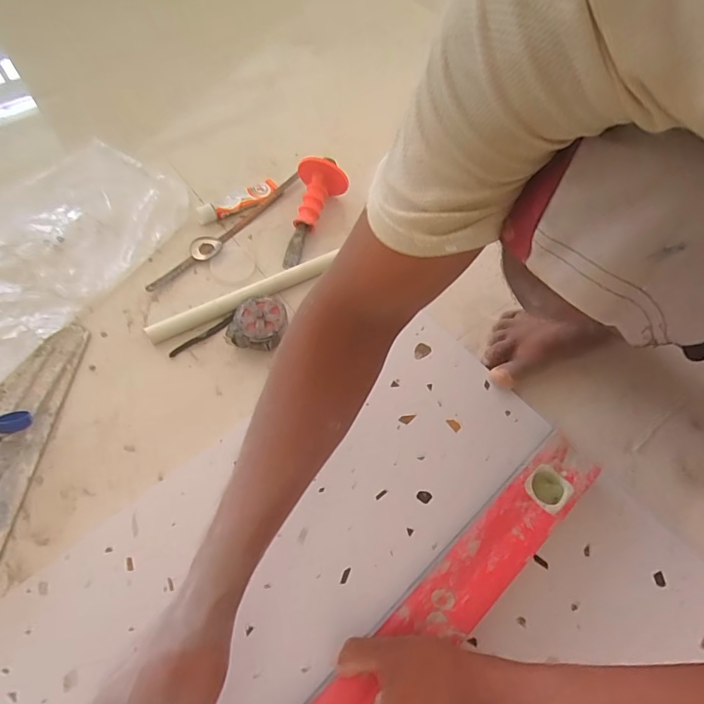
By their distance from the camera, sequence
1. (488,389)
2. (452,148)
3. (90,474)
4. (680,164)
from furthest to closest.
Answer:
(488,389)
(90,474)
(452,148)
(680,164)

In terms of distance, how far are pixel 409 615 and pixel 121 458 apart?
33.3 cm

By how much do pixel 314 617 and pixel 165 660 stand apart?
15.6 centimetres

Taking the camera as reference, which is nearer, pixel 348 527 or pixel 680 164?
pixel 680 164

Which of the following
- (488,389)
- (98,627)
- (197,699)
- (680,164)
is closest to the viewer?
(680,164)

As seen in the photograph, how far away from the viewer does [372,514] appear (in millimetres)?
450

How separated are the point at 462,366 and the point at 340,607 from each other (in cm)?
30.3

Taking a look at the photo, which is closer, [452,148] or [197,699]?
[452,148]

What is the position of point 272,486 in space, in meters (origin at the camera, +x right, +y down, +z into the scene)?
(-0.058, 0.098, 0.314)

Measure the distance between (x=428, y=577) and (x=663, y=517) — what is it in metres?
0.27

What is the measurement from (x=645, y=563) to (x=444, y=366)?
28.7 cm

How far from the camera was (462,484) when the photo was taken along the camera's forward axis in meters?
0.47

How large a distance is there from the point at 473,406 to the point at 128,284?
1.540ft

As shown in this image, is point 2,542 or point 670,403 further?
point 670,403

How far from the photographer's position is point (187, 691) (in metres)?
0.28

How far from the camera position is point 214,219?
62.9cm

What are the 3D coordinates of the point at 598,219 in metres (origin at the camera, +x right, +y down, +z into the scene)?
(0.106, -0.057, 0.186)

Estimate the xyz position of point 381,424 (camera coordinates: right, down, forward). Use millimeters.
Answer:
(34, 83, 495)

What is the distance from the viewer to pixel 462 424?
503 millimetres

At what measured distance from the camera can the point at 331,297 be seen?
0.31 meters

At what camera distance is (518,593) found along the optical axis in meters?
0.42

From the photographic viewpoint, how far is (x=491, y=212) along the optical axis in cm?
22.2

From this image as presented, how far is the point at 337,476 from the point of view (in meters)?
0.46
